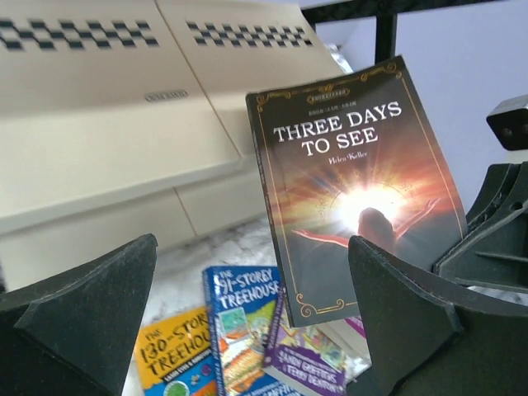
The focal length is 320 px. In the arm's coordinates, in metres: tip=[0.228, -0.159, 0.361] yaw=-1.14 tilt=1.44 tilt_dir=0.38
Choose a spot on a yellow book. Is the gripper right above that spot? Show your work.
Yellow book: at (175, 363)
Spot straight below the gripper: (163, 341)
Offset right in the image ≈ 0.019 m
Offset up in the image ≈ -0.024 m
Image right, in the arm's axes = (cos(yaw), sin(yaw)) = (cos(-1.14), sin(-1.14)) = (0.418, -0.909)
Image up, in the arm's axes = (-sin(yaw), cos(yaw)) = (0.909, 0.418)
Move = offset right × image right + offset up × image up = 0.019 × (0.418, -0.909) + (-0.024) × (0.909, 0.418) = (-0.014, -0.027) m
Target = tip + move = (0.228, -0.159) + (-0.014, -0.027) = (0.214, -0.186) m
Length of the move = √((-0.014)² + (-0.027)²) = 0.030 m
Lined up (within 0.02 m)? 0.030 ≥ 0.02, so no
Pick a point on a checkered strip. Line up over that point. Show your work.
Checkered strip: at (223, 35)
Spot straight below the gripper: (163, 341)
Offset right in the image ≈ -0.008 m (measured in the arm's xy plane; from this camera angle, the point appears right of the landing spot)
Offset up in the image ≈ 0.324 m
Image right, in the arm's axes = (cos(yaw), sin(yaw)) = (cos(-1.14), sin(-1.14)) = (0.418, -0.909)
Image up, in the arm's axes = (-sin(yaw), cos(yaw)) = (0.909, 0.418)
Move = offset right × image right + offset up × image up = -0.008 × (0.418, -0.909) + 0.324 × (0.909, 0.418) = (0.291, 0.143) m
Target = tip + move = (0.228, -0.159) + (0.291, 0.143) = (0.519, -0.016) m
Length of the move = √(0.291² + 0.143²) = 0.324 m
Lined up already (within 0.02 m)? 0.324 ≥ 0.02, so no
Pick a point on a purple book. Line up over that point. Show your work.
Purple book: at (303, 358)
Spot straight below the gripper: (163, 341)
Offset right in the image ≈ 0.183 m
Offset up in the image ≈ -0.015 m
Image right, in the arm's axes = (cos(yaw), sin(yaw)) = (cos(-1.14), sin(-1.14)) = (0.418, -0.909)
Image up, in the arm's axes = (-sin(yaw), cos(yaw)) = (0.909, 0.418)
Move = offset right × image right + offset up × image up = 0.183 × (0.418, -0.909) + (-0.015) × (0.909, 0.418) = (0.063, -0.173) m
Target = tip + move = (0.228, -0.159) + (0.063, -0.173) = (0.291, -0.332) m
Length of the move = √(0.063² + (-0.173)²) = 0.184 m
Lined up already (within 0.02 m)? 0.184 ≥ 0.02, so no
